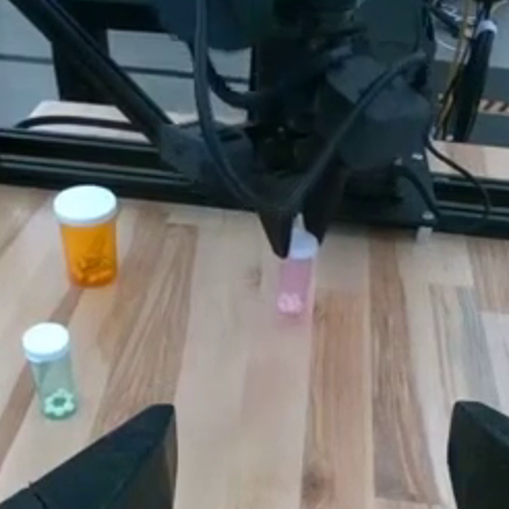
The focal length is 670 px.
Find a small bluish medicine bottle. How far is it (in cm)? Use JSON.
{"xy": [48, 336], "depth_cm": 39.3}
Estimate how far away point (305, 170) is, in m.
0.40
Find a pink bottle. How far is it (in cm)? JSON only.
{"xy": [296, 265], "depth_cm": 47.4}
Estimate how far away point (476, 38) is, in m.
1.25
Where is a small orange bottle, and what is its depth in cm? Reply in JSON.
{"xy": [85, 207], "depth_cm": 49.1}
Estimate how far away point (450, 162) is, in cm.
67.6
